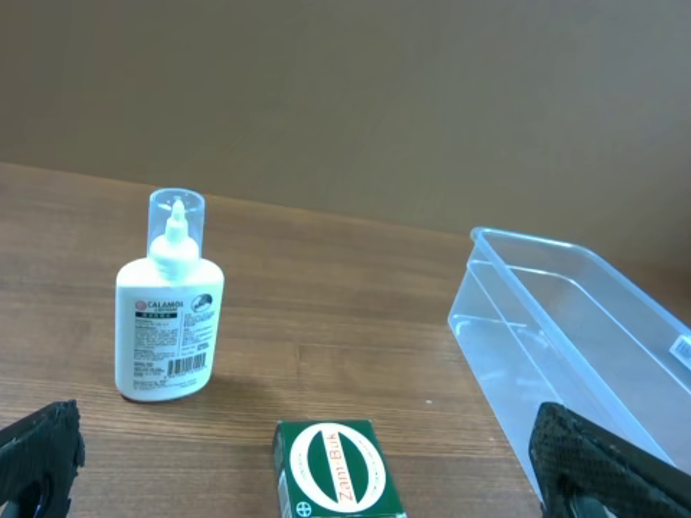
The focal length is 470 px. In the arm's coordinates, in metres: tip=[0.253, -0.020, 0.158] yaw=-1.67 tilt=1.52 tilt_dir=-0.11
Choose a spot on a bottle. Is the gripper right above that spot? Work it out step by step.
Bottle: at (169, 282)
Where the gripper would land: below the picture
Error right in the picture ≈ -0.062 m
Error up in the picture ≈ 0.156 m
Picture right, in the arm's axes = (cos(yaw), sin(yaw)) = (cos(-1.67), sin(-1.67)) = (-0.099, -0.995)
Picture up, in the arm's axes = (-sin(yaw), cos(yaw)) = (0.995, -0.099)
Move = error right × picture right + error up × picture up = -0.062 × (-0.099, -0.995) + 0.156 × (0.995, -0.099) = (0.161, 0.046) m
Goal = tip + move = (0.253, -0.020) + (0.161, 0.046) = (0.414, 0.026) m
Length of the move = √(0.161² + 0.046²) = 0.167 m
Lined up (within 0.02 m)? 0.167 ≥ 0.02, so no
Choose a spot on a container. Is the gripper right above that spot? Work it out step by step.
Container: at (546, 325)
Where the gripper would land: below the picture
Error right in the picture ≈ 0.182 m
Error up in the picture ≈ 0.185 m
Picture right, in the arm's axes = (cos(yaw), sin(yaw)) = (cos(-1.67), sin(-1.67)) = (-0.099, -0.995)
Picture up, in the arm's axes = (-sin(yaw), cos(yaw)) = (0.995, -0.099)
Move = error right × picture right + error up × picture up = 0.182 × (-0.099, -0.995) + 0.185 × (0.995, -0.099) = (0.166, -0.199) m
Goal = tip + move = (0.253, -0.020) + (0.166, -0.199) = (0.419, -0.219) m
Length of the move = √(0.166² + (-0.199)²) = 0.259 m
Lined up (within 0.02 m)? 0.259 ≥ 0.02, so no
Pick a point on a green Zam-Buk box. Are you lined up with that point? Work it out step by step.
Green Zam-Buk box: at (334, 482)
Where the gripper would land: below the picture
Error right in the picture ≈ 0.049 m
Error up in the picture ≈ 0.096 m
Picture right, in the arm's axes = (cos(yaw), sin(yaw)) = (cos(-1.67), sin(-1.67)) = (-0.099, -0.995)
Picture up, in the arm's axes = (-sin(yaw), cos(yaw)) = (0.995, -0.099)
Move = error right × picture right + error up × picture up = 0.049 × (-0.099, -0.995) + 0.096 × (0.995, -0.099) = (0.091, -0.058) m
Goal = tip + move = (0.253, -0.020) + (0.091, -0.058) = (0.344, -0.078) m
Length of the move = √(0.091² + (-0.058)²) = 0.108 m
Lined up (within 0.02 m)? 0.108 ≥ 0.02, so no
